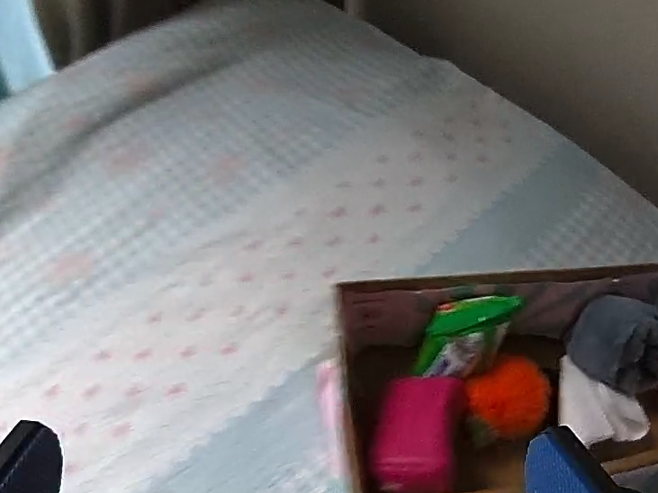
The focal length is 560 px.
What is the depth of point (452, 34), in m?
0.85
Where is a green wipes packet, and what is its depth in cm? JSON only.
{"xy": [463, 328], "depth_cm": 40.3}
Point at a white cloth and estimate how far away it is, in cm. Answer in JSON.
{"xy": [598, 409], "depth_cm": 40.3}
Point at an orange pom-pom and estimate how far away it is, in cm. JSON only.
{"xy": [512, 398], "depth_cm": 41.1}
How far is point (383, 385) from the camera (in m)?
0.47
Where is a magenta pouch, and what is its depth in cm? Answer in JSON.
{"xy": [415, 447], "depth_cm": 37.0}
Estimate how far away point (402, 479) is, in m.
0.36
